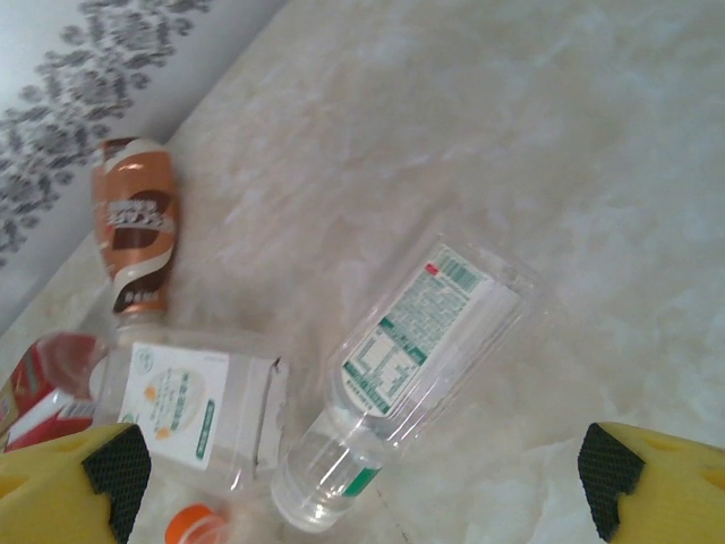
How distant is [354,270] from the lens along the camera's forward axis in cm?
27.7

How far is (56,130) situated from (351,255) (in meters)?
0.297

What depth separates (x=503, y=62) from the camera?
260 millimetres

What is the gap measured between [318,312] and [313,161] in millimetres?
110

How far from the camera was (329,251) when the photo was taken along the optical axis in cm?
29.1

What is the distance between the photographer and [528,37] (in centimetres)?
25.6

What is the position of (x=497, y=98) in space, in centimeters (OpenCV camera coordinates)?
(7.8, -10.4, 25.7)

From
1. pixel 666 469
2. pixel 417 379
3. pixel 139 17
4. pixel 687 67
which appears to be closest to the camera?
pixel 666 469

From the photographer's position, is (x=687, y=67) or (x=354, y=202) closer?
(x=687, y=67)

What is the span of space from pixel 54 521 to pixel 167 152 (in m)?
0.343

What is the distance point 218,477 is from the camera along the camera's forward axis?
0.226m

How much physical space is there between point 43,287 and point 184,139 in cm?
24.4

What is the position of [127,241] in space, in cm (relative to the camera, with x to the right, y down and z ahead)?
(-17.4, -2.6, 32.7)

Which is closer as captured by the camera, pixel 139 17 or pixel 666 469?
pixel 666 469

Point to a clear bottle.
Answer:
(419,340)

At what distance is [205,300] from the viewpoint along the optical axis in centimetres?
33.8

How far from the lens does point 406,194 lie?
0.272 meters

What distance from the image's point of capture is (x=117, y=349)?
292 mm
